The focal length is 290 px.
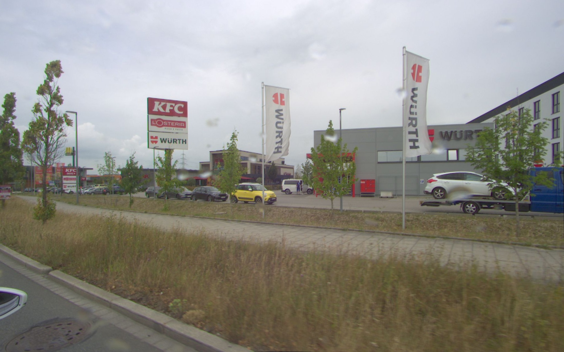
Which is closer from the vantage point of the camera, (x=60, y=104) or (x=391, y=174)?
(x=60, y=104)

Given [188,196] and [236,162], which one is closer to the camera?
[236,162]

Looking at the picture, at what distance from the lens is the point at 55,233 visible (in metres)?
7.65

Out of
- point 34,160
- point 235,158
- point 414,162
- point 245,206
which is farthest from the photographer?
point 414,162

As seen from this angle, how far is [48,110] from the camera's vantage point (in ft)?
32.6

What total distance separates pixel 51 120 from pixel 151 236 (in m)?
6.29

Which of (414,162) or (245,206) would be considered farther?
(414,162)

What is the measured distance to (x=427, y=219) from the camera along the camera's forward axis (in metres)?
14.1

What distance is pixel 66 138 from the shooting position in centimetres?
1015

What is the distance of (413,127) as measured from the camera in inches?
456

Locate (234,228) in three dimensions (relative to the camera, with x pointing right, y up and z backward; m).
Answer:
(-1.51, -1.42, -9.04)

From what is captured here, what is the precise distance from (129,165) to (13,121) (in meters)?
9.21

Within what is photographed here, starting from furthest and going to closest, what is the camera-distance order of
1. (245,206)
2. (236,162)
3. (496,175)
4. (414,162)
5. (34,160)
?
(414,162), (245,206), (236,162), (496,175), (34,160)

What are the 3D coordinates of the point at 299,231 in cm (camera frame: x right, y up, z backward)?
(50, -137, -829)

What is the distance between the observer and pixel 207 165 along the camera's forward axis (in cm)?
7486

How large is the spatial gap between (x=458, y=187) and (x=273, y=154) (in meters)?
9.80

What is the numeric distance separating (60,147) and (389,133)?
26.2m

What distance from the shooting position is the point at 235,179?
17.3 m

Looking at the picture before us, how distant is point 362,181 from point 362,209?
33.4 feet

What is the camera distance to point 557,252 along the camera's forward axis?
5506 mm

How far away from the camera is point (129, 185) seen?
2595cm

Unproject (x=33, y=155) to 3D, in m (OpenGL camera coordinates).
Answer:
(-8.30, 0.83, -9.64)

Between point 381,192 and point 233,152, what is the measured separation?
53.6 feet
